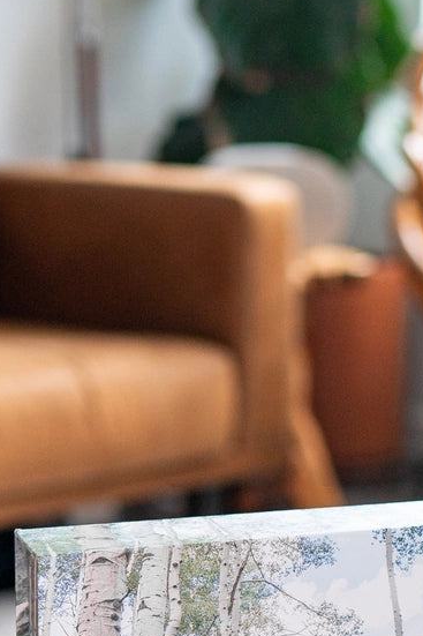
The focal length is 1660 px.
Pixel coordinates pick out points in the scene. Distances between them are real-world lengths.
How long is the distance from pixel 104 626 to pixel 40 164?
2363 mm

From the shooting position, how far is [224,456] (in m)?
2.93

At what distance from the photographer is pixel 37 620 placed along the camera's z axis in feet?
3.37

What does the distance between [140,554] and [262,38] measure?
272cm

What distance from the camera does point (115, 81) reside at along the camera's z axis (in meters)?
4.10

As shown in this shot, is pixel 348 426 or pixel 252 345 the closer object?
pixel 252 345

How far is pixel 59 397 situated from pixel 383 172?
1408 millimetres

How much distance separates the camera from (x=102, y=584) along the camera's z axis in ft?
3.41

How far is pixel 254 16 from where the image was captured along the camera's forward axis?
3651 mm

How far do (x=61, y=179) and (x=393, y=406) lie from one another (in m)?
1.19

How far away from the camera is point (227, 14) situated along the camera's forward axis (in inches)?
145

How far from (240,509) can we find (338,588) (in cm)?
192

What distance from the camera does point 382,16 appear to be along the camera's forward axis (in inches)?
148

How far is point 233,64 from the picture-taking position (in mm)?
3685

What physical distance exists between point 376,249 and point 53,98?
94cm

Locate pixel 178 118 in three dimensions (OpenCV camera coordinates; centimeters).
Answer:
(-8, -47, 398)

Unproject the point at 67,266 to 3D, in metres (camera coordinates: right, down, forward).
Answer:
(-0.27, -0.10, 3.14)

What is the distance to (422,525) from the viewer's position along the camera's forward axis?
3.59 ft

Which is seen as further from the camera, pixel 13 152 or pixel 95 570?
pixel 13 152

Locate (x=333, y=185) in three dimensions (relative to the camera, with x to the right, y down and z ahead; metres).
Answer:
(0.26, -0.28, 3.55)

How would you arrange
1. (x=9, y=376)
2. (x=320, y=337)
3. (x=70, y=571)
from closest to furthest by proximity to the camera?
(x=70, y=571) < (x=9, y=376) < (x=320, y=337)

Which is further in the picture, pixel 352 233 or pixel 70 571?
pixel 352 233

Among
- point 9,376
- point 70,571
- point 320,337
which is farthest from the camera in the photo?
point 320,337
